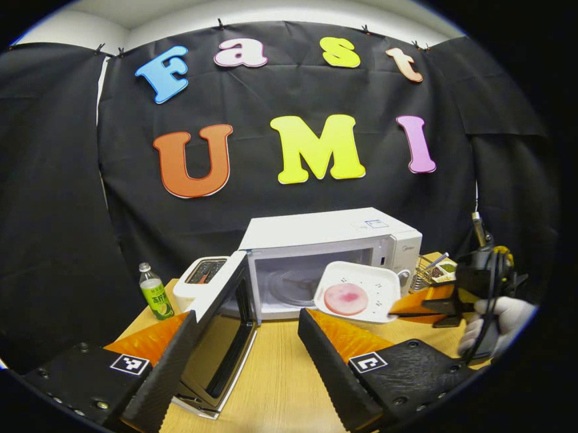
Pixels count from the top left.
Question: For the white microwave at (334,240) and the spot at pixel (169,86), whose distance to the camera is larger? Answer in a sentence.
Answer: Comparing the white microwave at (334,240) with the spot at pixel (169,86), the object at greater depth is the spot at pixel (169,86).

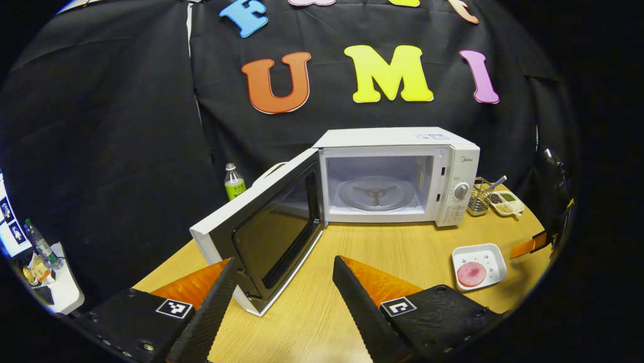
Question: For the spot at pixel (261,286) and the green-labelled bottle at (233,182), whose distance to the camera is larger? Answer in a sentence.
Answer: Comparing the spot at pixel (261,286) with the green-labelled bottle at (233,182), the object at greater depth is the green-labelled bottle at (233,182).

